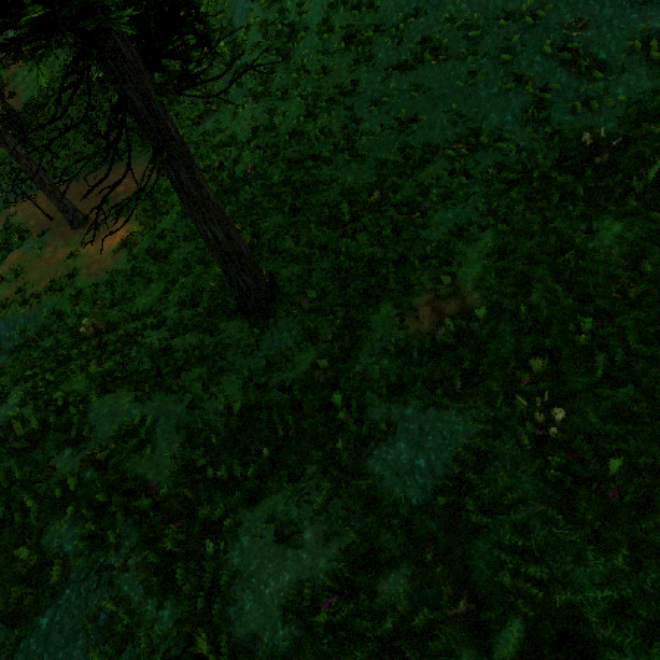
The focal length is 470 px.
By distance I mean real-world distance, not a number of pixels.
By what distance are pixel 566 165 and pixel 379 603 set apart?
8545mm

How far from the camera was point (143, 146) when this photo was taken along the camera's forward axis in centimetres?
2134

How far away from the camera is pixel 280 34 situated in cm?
1714

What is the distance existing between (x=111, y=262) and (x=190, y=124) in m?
7.94

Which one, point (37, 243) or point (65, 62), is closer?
point (37, 243)

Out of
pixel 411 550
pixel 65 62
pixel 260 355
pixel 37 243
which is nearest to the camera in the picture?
pixel 411 550

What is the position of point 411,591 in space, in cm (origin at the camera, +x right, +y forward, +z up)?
(98, 663, -328)

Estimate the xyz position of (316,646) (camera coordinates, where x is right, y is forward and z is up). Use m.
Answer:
(-0.22, 6.07, -3.69)

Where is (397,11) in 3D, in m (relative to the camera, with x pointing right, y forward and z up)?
(2.04, 13.82, 9.86)

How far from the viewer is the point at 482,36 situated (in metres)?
11.7

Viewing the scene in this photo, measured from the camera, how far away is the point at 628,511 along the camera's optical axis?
6.18 metres

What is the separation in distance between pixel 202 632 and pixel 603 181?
31.8 ft

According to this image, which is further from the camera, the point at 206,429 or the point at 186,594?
the point at 206,429

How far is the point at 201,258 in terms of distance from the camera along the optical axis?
14.9 metres

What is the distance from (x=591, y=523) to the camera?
20.3ft

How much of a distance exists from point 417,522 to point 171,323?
8.88 meters

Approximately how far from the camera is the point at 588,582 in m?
5.98

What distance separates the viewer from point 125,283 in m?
16.2

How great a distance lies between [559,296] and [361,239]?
522cm

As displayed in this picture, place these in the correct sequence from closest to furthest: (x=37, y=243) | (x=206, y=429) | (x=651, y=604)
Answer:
(x=651, y=604) → (x=206, y=429) → (x=37, y=243)

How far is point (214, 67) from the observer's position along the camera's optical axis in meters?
20.6

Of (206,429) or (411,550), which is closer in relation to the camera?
(411,550)

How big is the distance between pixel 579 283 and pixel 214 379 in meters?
7.40
